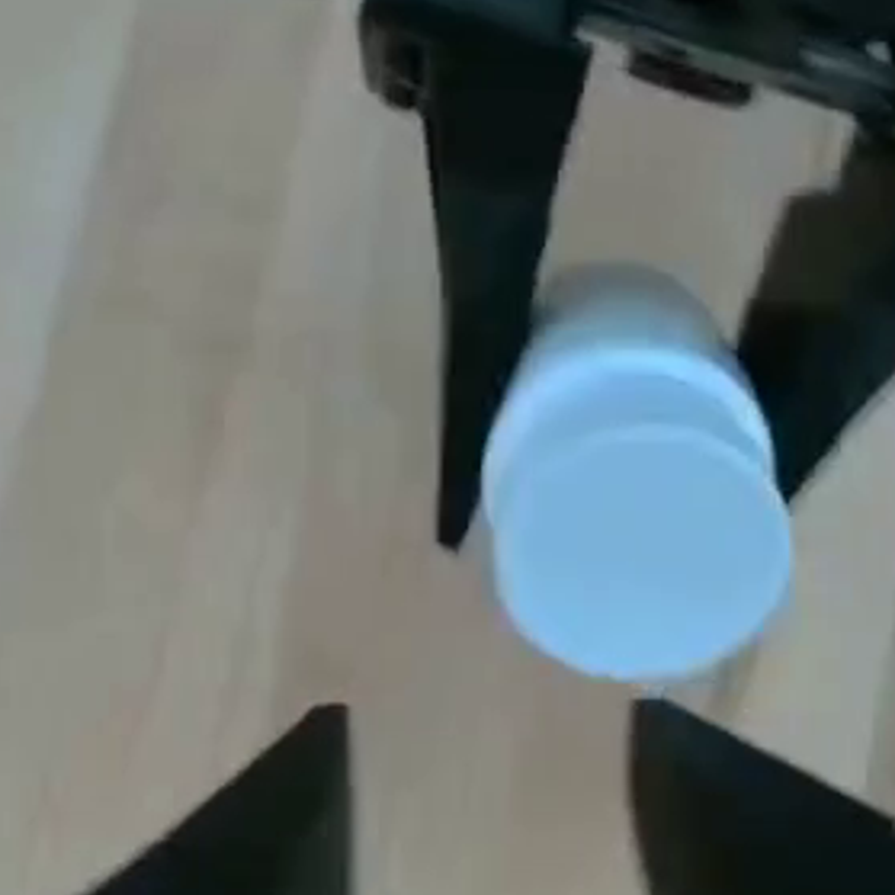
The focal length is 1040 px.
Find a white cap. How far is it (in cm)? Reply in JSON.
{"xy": [639, 521], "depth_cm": 11.9}
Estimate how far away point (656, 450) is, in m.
0.116
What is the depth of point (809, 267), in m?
0.161
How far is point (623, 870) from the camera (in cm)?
26.2
